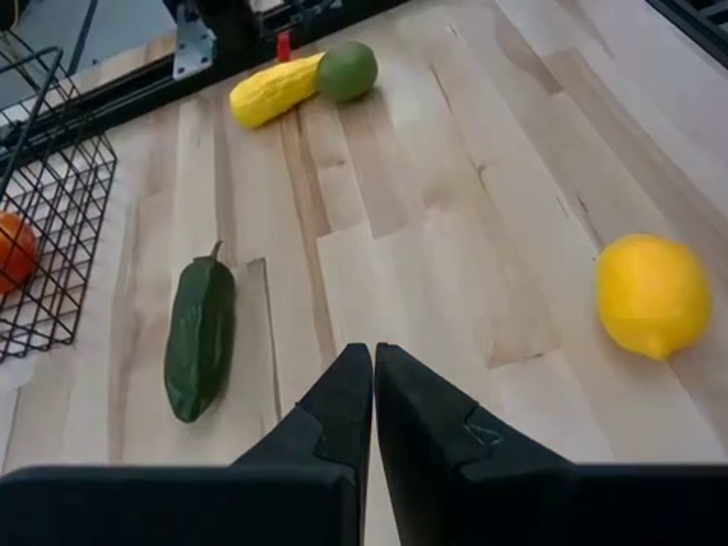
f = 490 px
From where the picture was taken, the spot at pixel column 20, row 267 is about 0.437 metres away.
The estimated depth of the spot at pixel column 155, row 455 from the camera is 0.321 metres.
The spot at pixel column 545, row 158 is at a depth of 0.368 metres.
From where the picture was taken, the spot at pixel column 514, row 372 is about 0.290 metres away.
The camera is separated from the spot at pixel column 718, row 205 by 0.312 metres.
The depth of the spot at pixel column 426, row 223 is 0.366 metres.
